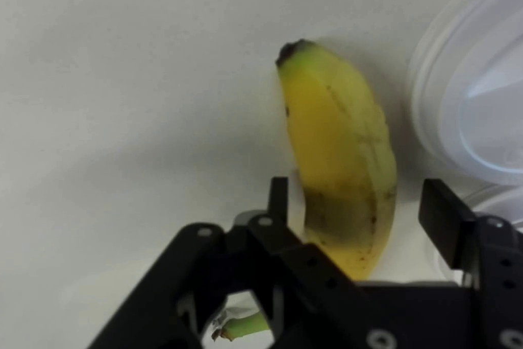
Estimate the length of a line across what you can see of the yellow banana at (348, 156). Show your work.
True size: about 3.3 cm
Endpoints: (297, 165), (390, 149)
Apparent size = sqrt((390 - 297)^2 + (165 - 149)^2) = 94 px
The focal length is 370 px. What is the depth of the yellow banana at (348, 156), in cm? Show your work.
Distance = focal length * true size / apparent size = 370 * 3.3 / 94 = 13.0 cm
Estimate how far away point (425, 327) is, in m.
0.082
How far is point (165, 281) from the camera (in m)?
0.093
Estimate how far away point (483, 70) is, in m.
0.123
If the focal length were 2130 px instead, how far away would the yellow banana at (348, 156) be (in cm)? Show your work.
Distance = focal length * true size / apparent size = 2130 * 3.3 / 94 = 74.8 cm
